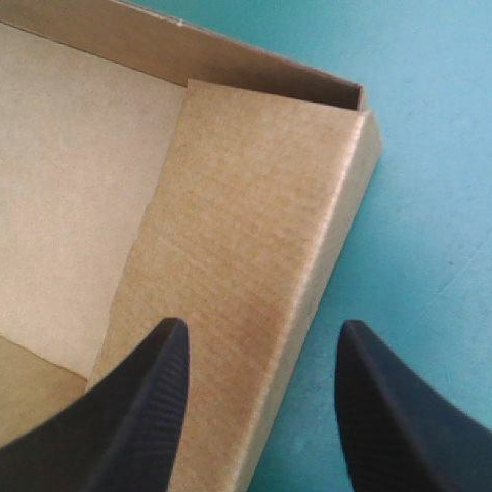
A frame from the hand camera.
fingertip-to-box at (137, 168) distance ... 18.8 cm
